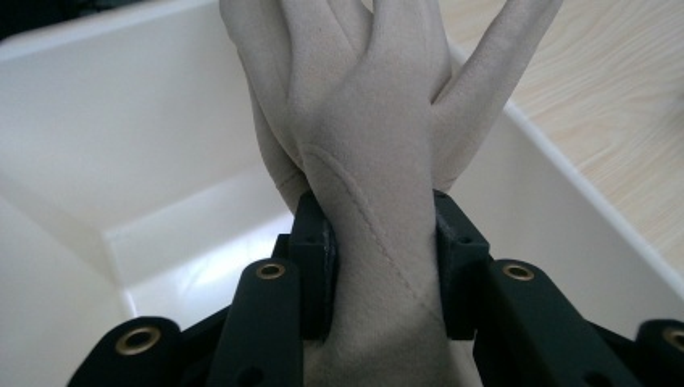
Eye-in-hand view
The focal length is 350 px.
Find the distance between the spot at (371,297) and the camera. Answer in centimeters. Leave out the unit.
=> 8.0
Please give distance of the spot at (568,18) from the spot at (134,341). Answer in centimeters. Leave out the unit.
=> 51.2
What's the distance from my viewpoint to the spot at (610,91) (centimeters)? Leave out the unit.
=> 35.8
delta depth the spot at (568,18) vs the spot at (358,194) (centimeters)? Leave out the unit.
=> 32.0
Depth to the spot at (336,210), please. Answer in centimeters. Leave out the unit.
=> 8.7
